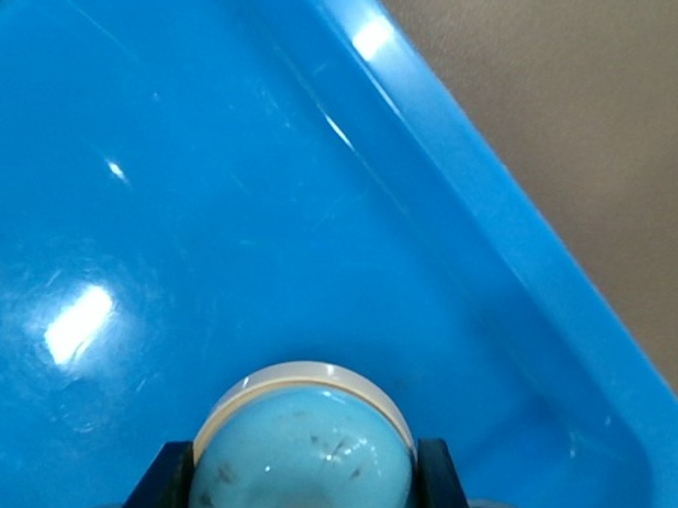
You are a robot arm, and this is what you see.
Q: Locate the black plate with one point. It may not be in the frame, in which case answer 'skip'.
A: skip
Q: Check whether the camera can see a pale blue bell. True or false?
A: True
